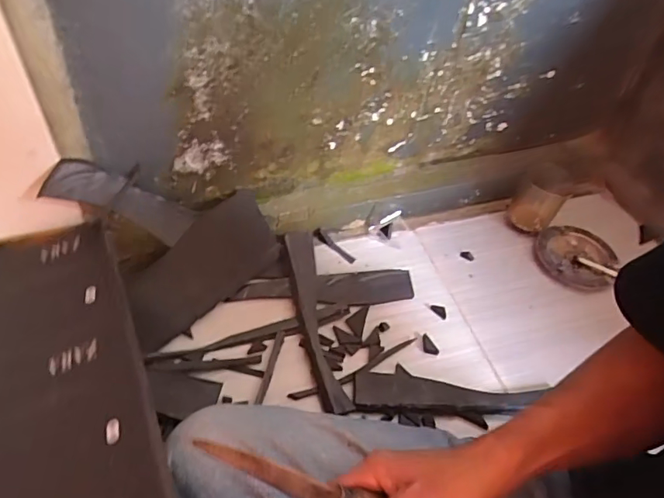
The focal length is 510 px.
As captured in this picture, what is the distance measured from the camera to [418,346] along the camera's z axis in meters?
0.649

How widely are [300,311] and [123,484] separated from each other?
12.95 inches

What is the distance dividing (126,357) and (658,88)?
2.601 feet

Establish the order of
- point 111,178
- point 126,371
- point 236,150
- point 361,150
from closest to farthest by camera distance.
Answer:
1. point 126,371
2. point 111,178
3. point 236,150
4. point 361,150

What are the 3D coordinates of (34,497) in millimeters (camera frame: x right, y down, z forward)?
(-219, 183, 364)

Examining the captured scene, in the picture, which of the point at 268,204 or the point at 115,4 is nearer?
the point at 115,4

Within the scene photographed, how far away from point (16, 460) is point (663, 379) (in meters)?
0.493

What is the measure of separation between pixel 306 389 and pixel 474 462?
27.7 cm

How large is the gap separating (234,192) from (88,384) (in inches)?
13.54

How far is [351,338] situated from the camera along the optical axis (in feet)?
2.100

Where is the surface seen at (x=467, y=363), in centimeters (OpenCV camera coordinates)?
(16.9, 14.3, 64.3)

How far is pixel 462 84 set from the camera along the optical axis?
27.52 inches

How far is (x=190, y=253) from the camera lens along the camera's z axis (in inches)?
24.18

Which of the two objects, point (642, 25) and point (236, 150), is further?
point (642, 25)

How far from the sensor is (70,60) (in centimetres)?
49.2

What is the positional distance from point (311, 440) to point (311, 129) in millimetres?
406

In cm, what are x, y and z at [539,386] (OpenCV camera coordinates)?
(25.1, 16.7, 63.0)

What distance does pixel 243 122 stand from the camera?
2.040 feet

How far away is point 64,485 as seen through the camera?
0.366 m

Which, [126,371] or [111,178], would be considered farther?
[111,178]

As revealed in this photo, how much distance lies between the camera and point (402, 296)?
2.269ft

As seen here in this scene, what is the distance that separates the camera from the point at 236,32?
532 millimetres

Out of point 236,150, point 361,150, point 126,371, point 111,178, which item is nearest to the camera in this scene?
point 126,371
